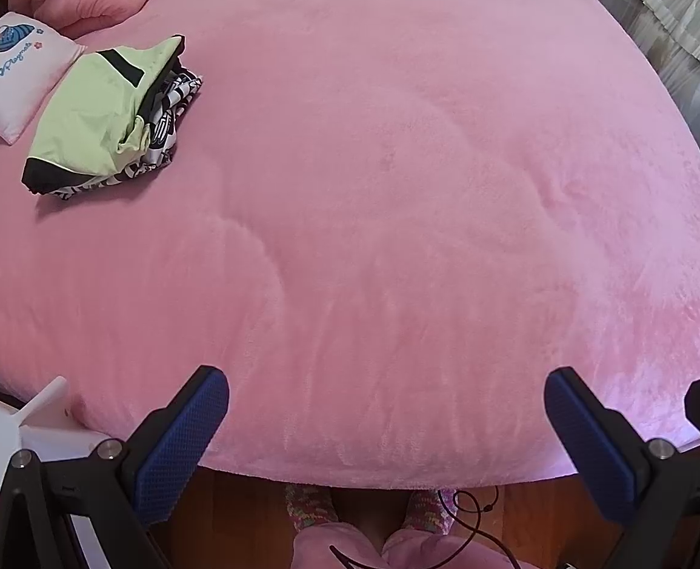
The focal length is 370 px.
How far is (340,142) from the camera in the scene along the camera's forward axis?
1.901 ft

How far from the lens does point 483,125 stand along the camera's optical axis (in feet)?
1.952

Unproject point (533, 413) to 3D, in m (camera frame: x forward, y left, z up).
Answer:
(0.416, -0.229, -0.168)

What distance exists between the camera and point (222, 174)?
55.9cm

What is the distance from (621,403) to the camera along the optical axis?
40.7 cm

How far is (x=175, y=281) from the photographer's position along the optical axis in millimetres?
490

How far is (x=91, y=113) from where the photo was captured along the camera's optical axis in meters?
0.509

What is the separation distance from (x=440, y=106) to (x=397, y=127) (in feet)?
0.343

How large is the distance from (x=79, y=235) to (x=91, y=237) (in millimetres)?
35

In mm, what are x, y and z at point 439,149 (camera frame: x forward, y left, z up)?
(574, -143, 222)

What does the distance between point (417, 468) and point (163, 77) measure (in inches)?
29.74

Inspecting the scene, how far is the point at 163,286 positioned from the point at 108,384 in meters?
0.167

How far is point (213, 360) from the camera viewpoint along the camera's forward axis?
44.8cm

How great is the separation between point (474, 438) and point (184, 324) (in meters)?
0.399

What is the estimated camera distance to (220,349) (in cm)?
45.3

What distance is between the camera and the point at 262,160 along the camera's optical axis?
56.7 cm

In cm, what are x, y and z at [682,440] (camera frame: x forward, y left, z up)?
(38.2, -52.3, -26.4)

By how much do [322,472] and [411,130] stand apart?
0.541 m
